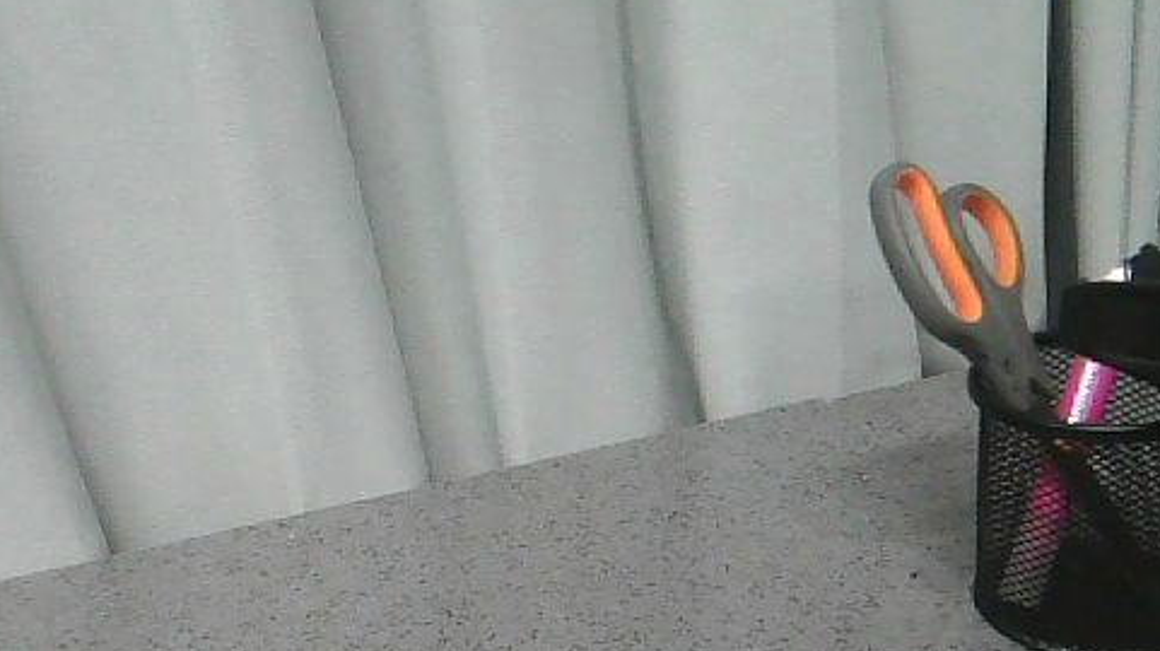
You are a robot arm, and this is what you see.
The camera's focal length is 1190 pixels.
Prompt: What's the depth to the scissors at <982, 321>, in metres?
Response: about 0.417 metres

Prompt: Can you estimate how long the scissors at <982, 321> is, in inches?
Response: about 3.3 inches

